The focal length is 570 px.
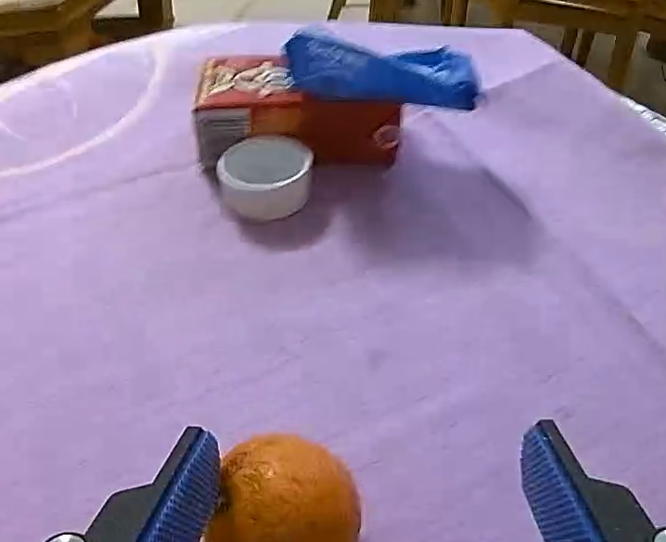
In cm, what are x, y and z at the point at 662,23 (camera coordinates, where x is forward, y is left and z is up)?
(135.1, -93.7, 73.0)

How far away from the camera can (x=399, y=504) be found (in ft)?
0.479

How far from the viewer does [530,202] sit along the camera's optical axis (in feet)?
0.759

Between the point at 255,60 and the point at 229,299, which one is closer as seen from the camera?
the point at 229,299

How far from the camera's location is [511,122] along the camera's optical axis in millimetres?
271

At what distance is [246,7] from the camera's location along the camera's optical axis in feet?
7.577

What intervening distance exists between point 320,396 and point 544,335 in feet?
0.257

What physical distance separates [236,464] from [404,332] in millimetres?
85

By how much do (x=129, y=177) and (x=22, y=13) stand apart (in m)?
1.470

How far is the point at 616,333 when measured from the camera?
184 millimetres

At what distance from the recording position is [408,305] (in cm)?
19.6

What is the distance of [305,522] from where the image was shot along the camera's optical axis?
0.110m

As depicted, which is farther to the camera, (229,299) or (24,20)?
(24,20)

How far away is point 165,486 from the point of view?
89 mm

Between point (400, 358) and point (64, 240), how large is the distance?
5.74 inches

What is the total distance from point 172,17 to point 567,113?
7.112 ft

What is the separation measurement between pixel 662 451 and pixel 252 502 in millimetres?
125

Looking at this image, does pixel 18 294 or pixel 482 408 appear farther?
pixel 18 294

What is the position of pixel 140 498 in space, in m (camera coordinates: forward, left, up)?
(0.086, 0.032, -0.037)

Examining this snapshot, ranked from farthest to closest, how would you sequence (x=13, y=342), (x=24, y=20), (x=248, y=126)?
1. (x=24, y=20)
2. (x=248, y=126)
3. (x=13, y=342)

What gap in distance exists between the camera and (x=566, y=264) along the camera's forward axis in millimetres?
208

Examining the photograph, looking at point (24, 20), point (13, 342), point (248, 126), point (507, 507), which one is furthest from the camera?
point (24, 20)

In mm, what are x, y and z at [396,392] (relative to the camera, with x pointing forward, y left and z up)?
(172, -19, -37)
